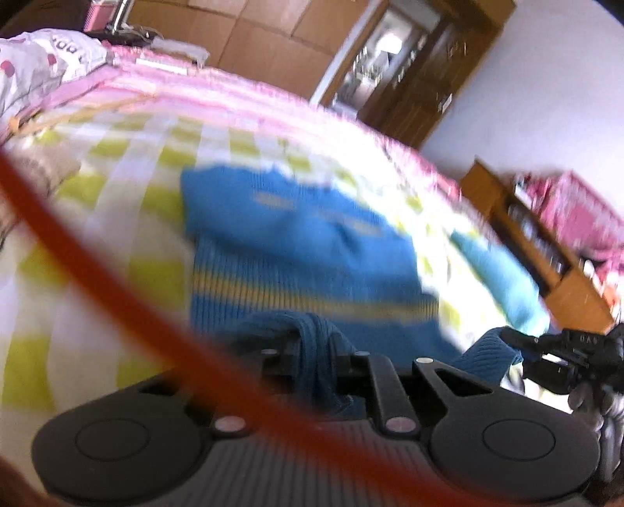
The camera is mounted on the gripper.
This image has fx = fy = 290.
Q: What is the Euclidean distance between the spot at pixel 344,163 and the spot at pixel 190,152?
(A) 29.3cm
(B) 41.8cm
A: B
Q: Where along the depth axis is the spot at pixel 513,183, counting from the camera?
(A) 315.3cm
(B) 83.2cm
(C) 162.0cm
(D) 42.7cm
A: C
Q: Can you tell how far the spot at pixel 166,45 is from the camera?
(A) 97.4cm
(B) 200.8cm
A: A
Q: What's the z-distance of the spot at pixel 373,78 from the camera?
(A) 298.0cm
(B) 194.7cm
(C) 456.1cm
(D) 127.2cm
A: C
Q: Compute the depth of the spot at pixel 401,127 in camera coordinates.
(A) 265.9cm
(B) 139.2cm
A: A
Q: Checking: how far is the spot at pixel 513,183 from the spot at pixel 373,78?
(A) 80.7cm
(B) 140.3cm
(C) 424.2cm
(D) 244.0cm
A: C
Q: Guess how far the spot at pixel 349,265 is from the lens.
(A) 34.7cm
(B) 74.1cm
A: A
